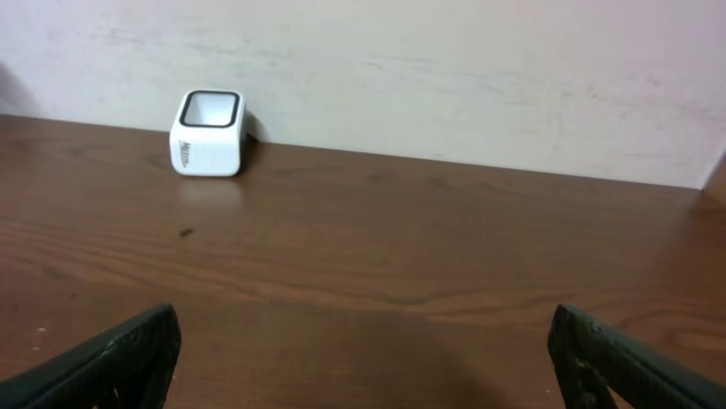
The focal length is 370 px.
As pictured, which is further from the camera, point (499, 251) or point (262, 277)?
point (499, 251)

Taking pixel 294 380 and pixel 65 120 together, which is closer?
pixel 294 380

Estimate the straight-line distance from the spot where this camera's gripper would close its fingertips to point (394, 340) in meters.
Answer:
0.220

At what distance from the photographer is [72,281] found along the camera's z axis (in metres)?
0.320

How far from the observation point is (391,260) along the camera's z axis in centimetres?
38.5

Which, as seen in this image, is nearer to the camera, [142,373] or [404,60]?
[142,373]

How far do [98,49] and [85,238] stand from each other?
1.169ft

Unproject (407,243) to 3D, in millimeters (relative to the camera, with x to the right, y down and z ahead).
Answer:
(54, 46, 413)

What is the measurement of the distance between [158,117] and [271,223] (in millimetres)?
346

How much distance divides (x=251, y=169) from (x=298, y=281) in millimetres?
242

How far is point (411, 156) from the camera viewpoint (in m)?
0.609

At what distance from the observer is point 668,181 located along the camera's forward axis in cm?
59.9

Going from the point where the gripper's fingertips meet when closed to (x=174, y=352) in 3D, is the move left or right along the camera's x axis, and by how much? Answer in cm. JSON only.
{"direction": "left", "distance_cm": 4.9}

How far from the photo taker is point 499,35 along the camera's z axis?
504 millimetres

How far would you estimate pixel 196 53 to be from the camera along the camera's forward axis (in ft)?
1.817

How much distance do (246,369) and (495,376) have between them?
0.608 feet

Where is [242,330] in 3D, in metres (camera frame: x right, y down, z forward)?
(-0.094, 0.102, 0.294)

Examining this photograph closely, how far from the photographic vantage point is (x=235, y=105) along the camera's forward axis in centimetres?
51.2

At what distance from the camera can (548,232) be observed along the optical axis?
18.03 inches

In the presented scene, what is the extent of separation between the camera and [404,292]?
347 millimetres

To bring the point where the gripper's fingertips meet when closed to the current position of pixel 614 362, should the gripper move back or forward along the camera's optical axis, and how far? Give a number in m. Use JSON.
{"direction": "back", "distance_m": 0.028}

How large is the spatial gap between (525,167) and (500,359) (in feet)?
1.299

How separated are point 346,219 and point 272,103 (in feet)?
0.843

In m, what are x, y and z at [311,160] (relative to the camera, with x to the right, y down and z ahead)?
(-0.075, -0.065, 0.571)

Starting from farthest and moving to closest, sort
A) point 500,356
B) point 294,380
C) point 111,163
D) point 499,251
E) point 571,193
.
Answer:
point 571,193, point 111,163, point 499,251, point 500,356, point 294,380

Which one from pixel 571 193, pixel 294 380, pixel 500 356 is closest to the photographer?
pixel 294 380

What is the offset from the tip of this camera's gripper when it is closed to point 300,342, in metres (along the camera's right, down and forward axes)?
(-0.047, 0.075, 0.193)
